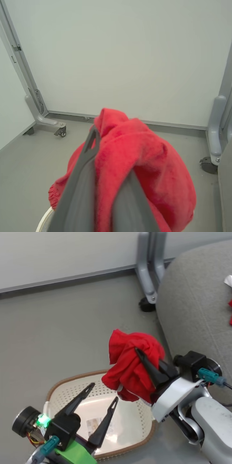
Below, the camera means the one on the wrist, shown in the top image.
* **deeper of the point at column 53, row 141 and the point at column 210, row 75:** the point at column 53, row 141
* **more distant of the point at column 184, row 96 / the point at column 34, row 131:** the point at column 34, row 131
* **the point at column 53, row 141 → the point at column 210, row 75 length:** 82.1 centimetres
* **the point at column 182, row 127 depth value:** 79.6 centimetres
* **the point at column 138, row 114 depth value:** 82.8 centimetres
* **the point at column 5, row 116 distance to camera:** 74.2 centimetres
